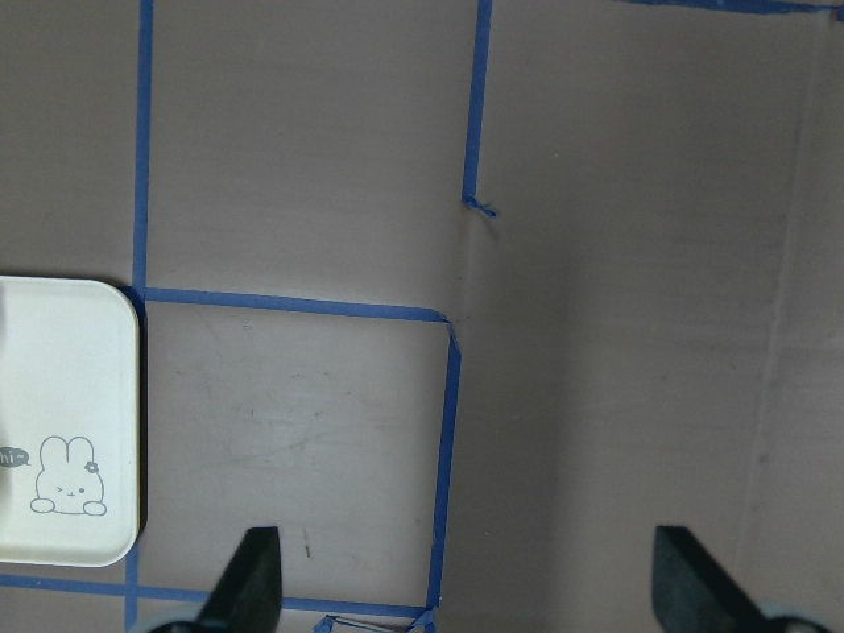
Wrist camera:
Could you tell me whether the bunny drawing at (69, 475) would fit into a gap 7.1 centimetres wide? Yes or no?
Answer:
Yes.
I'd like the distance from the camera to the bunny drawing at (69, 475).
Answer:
Approximately 0.473 metres.
